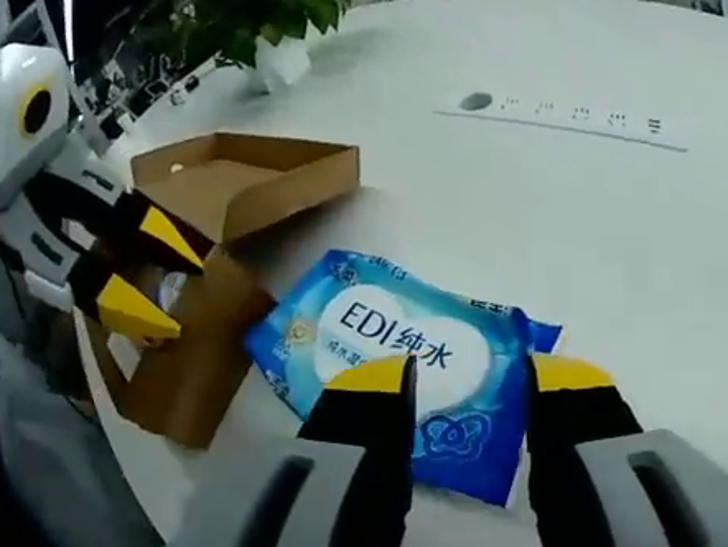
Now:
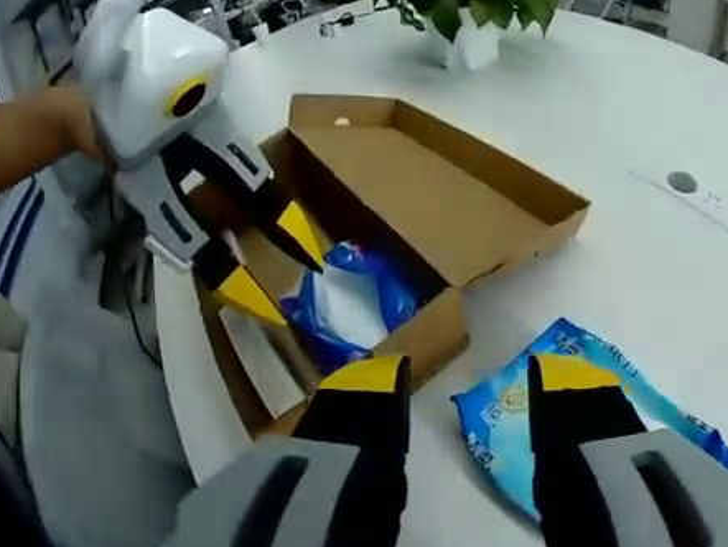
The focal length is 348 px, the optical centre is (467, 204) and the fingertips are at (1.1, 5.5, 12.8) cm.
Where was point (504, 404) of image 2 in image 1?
[292, 338]
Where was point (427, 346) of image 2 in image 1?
[226, 307]
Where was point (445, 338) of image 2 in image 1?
[238, 296]
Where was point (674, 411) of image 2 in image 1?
[454, 301]
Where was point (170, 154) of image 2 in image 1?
[34, 191]
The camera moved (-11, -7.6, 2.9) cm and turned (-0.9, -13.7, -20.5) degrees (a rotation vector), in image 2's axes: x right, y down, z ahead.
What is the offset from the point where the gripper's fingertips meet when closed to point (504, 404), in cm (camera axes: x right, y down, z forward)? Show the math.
Match in image 1: (292, 338)
Lens distortion: too large to triangulate
Depth by eye ≈ 18.6 cm
Right of the camera ≈ 2.3 cm
Down from the camera ≈ 12.2 cm
Offset = (right, down, depth) − fingertips = (2.3, 12.2, 18.6) − (1.1, 5.5, 12.8) = (1.2, 6.7, 5.8) cm
If I closed now, would that point be between the fingertips? no
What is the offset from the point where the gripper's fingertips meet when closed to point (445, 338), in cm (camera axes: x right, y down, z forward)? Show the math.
Match in image 1: (238, 296)
Lens distortion: significant, but it mostly cancels in the depth
With the camera's turn undone = (238, 296) rotated by (0.9, 13.7, 20.5) degrees = (328, 218)
Parallax in y = 218 − 338 = -120 px
Pixels from centre = 218 − 204 = 14 px
Depth = (focal length × move down − pixels from centre × move ahead) / parallax = (348 × (-7.6) − 14 × 2.9) / (-120) = (-2644.8 − 40.6) / (-120) = -2685.4 / (-120) = 22.4 cm
Right of the camera ≈ -1.5 cm
Down from the camera ≈ 9.1 cm
Offset = (right, down, depth) − fingertips = (-1.5, 9.1, 22.4) − (1.1, 5.5, 12.8) = (-2.6, 3.6, 9.6) cm
If I closed now, would that point be between the fingertips? no
